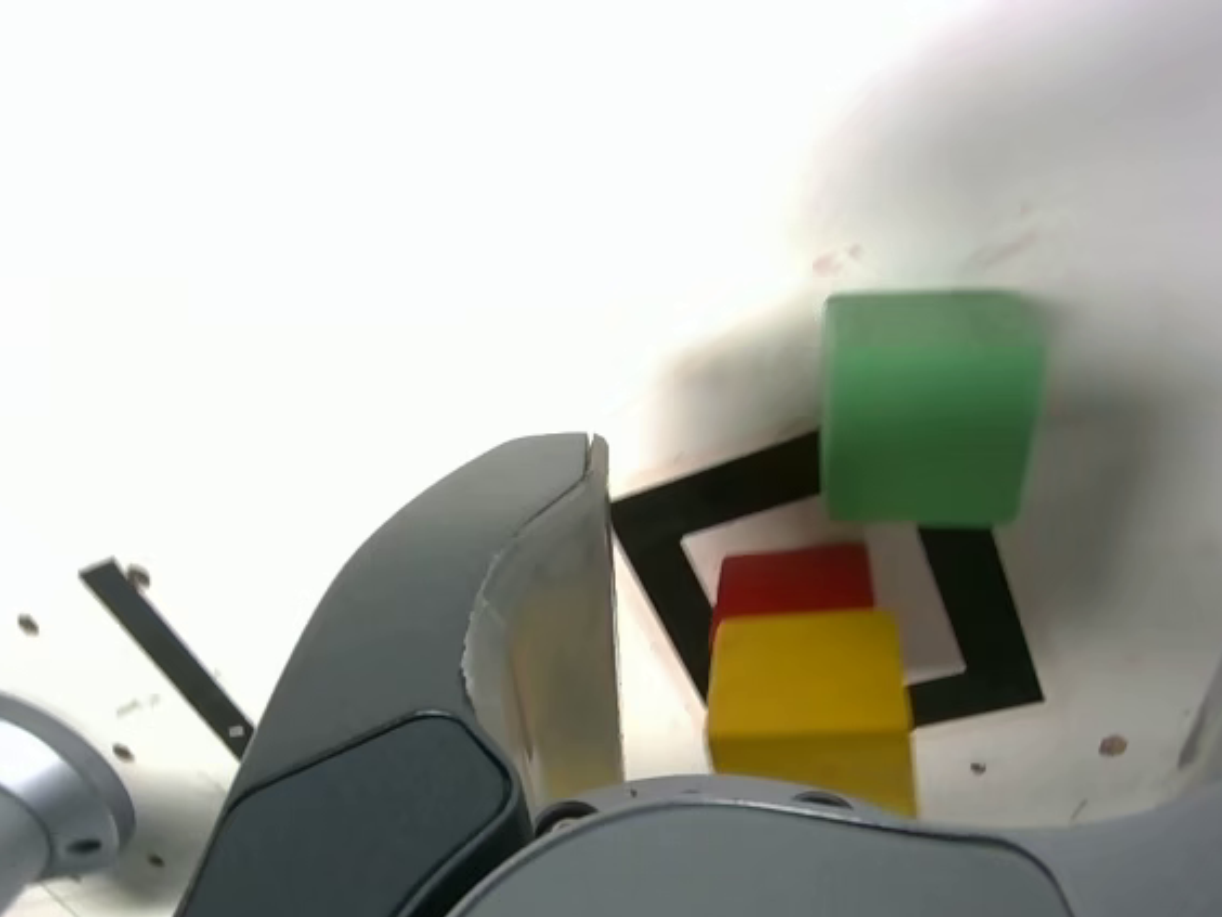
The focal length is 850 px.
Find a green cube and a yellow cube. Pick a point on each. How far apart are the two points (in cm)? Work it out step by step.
Green cube: pixel (934, 373), depth ~ 16.6 cm
Yellow cube: pixel (809, 699), depth ~ 17.4 cm
Offset across the image ~ 6.9 cm
Depth offset = 17.4 - 16.6 = 0.8 cm
Straight-line distance = sqrt(offset across the image**2 + depth offset**2) = sqrt(6.9**2 + 0.8**2) = 6.9 cm
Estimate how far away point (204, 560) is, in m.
0.284
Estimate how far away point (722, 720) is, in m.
0.175
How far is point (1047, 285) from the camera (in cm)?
19.1
